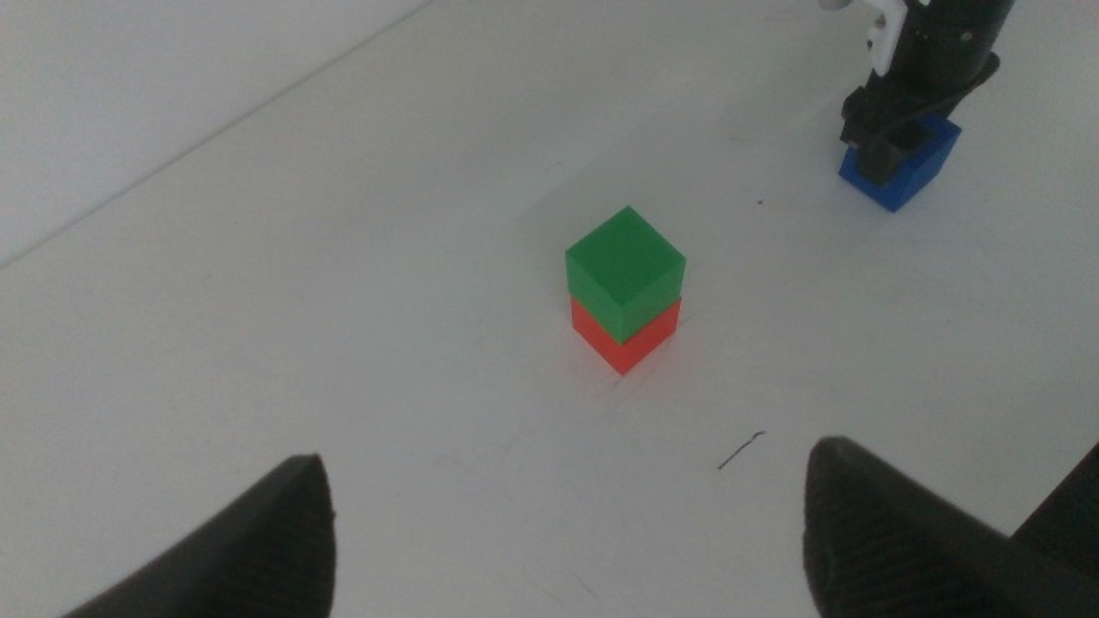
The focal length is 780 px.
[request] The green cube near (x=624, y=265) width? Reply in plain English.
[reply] A gripper closing on the green cube near (x=624, y=265) needs an opening of about 6 centimetres.
